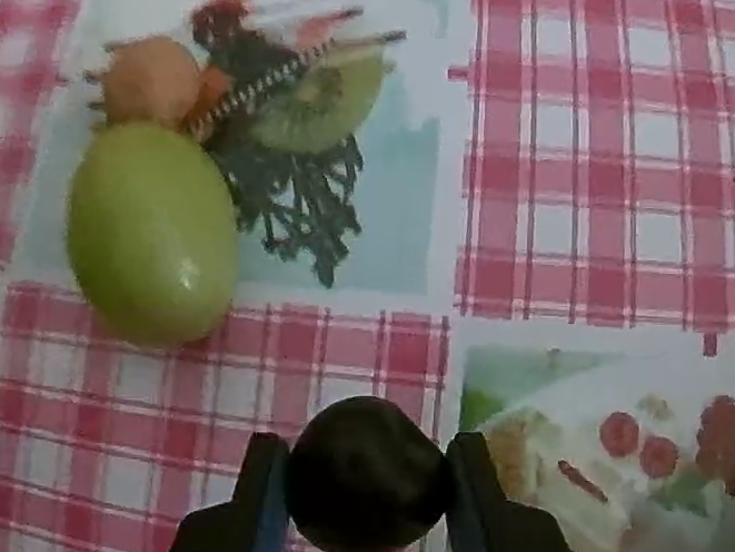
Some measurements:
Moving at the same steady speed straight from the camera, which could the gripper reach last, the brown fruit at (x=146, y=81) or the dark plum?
The brown fruit

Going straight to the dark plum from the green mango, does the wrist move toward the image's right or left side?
Right

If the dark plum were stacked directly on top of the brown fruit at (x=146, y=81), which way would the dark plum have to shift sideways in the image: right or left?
Left

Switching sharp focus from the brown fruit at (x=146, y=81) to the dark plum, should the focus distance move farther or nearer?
Nearer

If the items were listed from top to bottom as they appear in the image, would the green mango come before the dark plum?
Yes

